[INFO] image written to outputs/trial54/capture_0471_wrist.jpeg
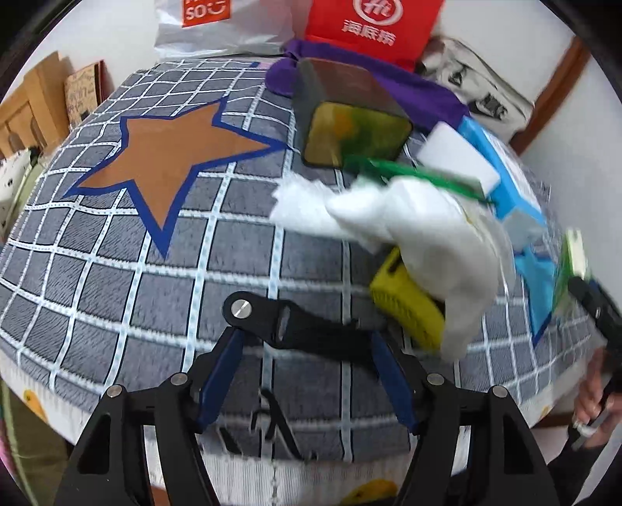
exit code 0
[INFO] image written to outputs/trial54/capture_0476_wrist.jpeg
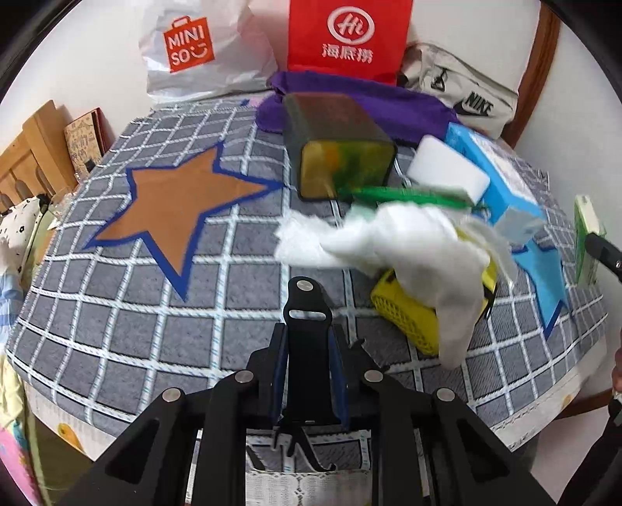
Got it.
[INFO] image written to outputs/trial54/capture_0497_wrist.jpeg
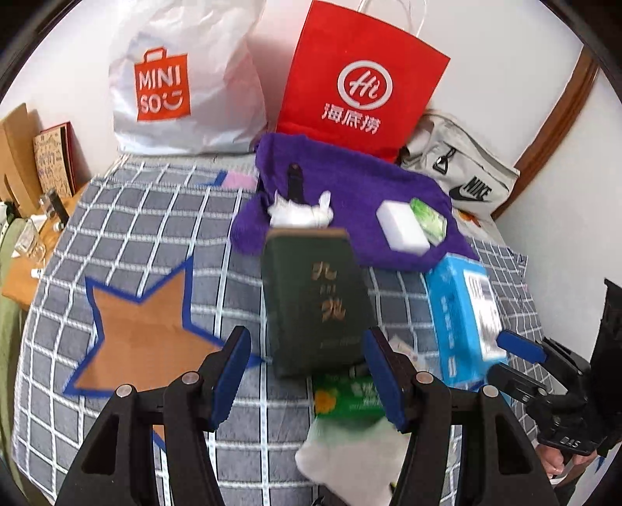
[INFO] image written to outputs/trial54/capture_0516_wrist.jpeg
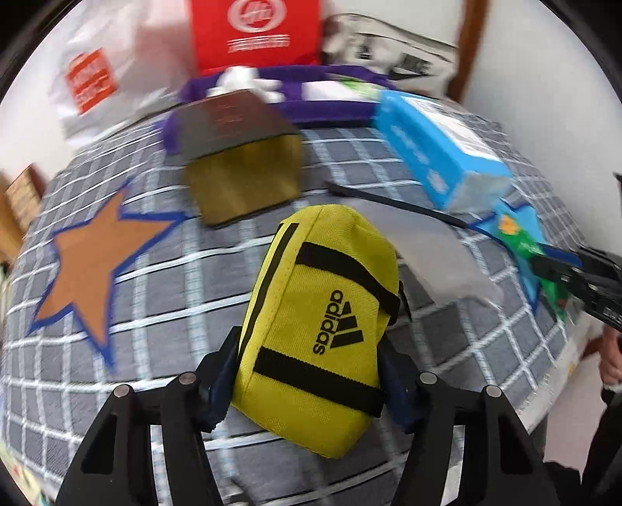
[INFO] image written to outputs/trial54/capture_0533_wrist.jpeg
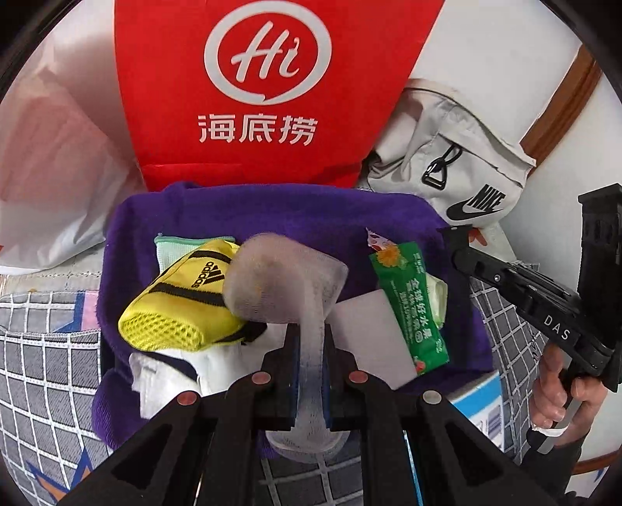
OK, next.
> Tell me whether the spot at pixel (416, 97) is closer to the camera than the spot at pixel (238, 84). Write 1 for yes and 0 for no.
0
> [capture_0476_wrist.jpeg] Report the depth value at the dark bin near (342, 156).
0.166 m
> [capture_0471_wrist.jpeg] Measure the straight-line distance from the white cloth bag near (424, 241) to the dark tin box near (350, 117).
0.105 m
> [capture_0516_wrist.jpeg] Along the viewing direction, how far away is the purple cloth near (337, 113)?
0.231 m
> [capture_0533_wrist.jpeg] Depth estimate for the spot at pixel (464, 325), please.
0.206 m
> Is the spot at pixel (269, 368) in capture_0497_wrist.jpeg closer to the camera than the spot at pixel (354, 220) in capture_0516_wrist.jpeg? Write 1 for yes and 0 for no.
0
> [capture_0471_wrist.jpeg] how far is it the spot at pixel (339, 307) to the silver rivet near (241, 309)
0.055 m
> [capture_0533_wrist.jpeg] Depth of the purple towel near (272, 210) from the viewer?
0.218 m
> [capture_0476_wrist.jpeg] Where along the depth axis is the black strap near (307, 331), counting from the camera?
0.116 m
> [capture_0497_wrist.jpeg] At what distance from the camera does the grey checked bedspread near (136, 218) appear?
0.230 m
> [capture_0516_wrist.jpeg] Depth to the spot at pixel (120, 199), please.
0.176 m
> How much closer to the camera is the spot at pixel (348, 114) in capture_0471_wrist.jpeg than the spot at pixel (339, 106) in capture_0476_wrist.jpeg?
0.054 m
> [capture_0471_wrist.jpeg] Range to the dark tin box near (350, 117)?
0.139 m
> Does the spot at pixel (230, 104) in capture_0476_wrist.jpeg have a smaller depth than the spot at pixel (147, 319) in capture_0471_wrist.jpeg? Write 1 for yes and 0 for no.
0
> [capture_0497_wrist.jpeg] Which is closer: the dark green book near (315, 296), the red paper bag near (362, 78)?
the dark green book
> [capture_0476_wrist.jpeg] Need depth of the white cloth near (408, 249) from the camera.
0.106 m
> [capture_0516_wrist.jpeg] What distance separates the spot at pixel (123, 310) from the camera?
0.128 m
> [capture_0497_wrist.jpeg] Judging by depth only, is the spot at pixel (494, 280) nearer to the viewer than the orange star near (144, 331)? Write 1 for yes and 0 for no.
0
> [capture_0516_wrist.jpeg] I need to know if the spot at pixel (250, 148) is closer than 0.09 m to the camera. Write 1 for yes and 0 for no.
0
